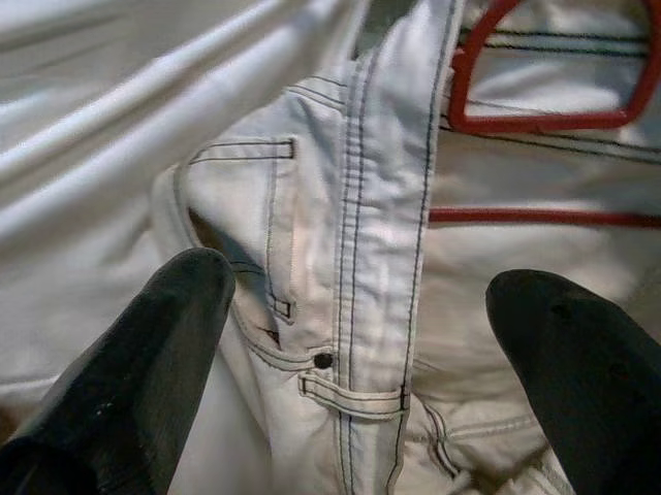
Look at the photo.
- Which of the point at (579, 157) or the point at (187, 418) is the shorter distance from the camera?
= point at (187, 418)
- Tell me: the point at (319, 296) or the point at (524, 61), which is nearer the camera?
= point at (524, 61)
- In this picture, how far from the camera is the jeans seen at (341, 258) (centimetres)?
= 16.1
- Please report the distance between the lens and the point at (567, 321). Give it in centimetres.
= 7.4
- depth from camera for the point at (311, 372)
Give it in centimetres.
= 17.7
- Please tell me the depth of the point at (374, 321) as seen from the camera. Give it in centimetres.
= 16.5
- What is the Euclidean distance between the point at (187, 418) and the jeans seen at (341, 258) (centimetres)?
= 9.5
